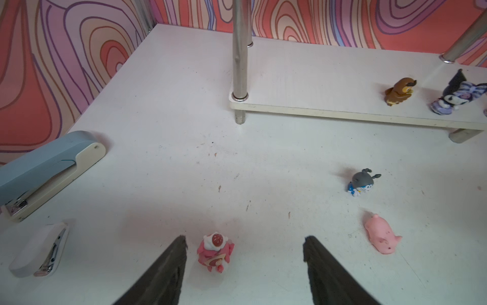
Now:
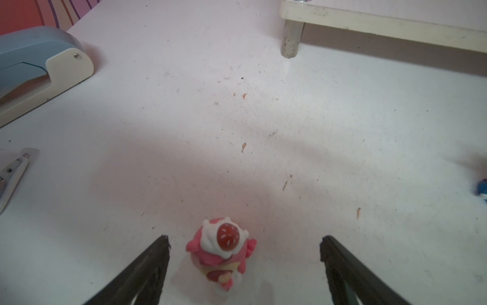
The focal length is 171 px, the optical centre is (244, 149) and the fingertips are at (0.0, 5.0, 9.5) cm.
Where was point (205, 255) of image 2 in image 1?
[207, 252]
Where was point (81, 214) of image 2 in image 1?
[117, 256]
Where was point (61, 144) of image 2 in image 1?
[91, 211]
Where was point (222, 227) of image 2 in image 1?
[214, 235]
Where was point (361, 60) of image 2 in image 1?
[284, 119]
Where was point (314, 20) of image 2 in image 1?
[249, 109]
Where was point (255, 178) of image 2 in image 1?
[229, 206]
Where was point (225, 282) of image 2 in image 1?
[219, 265]
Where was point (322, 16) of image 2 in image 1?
[253, 107]
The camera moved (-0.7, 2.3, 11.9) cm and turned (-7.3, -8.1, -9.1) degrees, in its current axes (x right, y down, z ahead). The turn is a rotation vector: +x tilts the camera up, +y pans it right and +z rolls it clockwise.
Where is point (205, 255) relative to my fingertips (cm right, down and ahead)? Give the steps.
In image 1: (207, 252)
Lens distortion: small, but non-square pixels can throw off triangulation
Estimated depth ≈ 9.9 cm
Right of the camera ≈ -2.3 cm
Down from the camera ≈ 5.8 cm
From the fingertips = (right, down, depth) − fingertips = (-2.3, 5.8, 9.9) − (0.0, 5.0, 9.5) = (-2.3, 0.8, 0.4) cm
Between the fingers? maybe
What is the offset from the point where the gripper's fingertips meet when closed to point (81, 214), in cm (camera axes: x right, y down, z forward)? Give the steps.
In image 1: (117, 256)
Lens distortion: small
Corrected for the turn = (117, 256) rotated by (7.3, 8.1, 9.1) degrees = (146, 204)
Shift in x = 146 − 81 = 65 px
Pixels from centre = 146 − 244 = -98 px
Depth = (focal length × move right − pixels from centre × move ahead) ÷ shift = (171 × (-0.7) − (-98) × 11.9) ÷ 65 = (-119.7 − (-1166.2)) ÷ 65 = 1046.5 ÷ 65 = 16.1 cm
Right of the camera ≈ -15.4 cm
Down from the camera ≈ 5.8 cm
From the fingertips = (right, down, depth) − fingertips = (-15.4, 5.8, 16.1) − (0.0, 5.0, 9.5) = (-15.4, 0.8, 6.6) cm
Between the fingers? no
